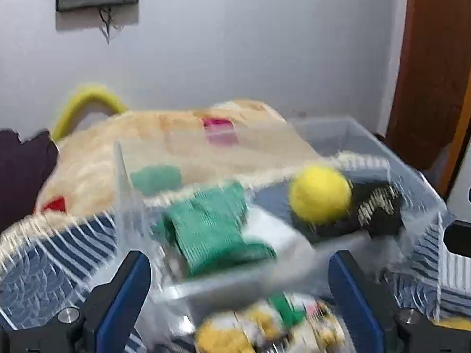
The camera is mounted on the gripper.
the yellow ball grasp width:
5 centimetres
farther target (the wooden door, the purple cloth at 5,184):
the wooden door
the beige blanket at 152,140 / the green knitted cloth at 211,228 distance:
11 centimetres
